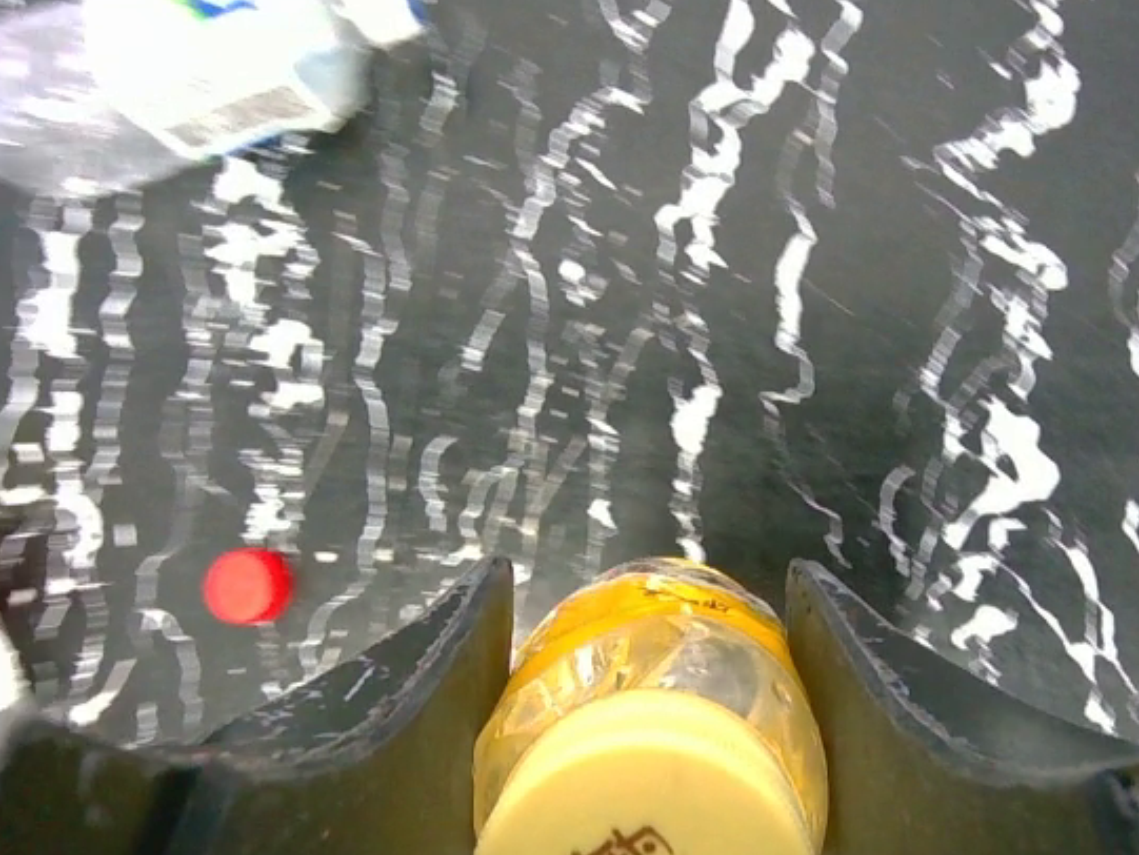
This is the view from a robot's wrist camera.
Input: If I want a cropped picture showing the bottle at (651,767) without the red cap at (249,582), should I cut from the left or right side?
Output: Left.
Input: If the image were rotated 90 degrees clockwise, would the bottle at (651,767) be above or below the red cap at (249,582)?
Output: Below.
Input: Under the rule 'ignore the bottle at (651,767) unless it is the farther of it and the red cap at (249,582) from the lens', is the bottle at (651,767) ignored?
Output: Yes.
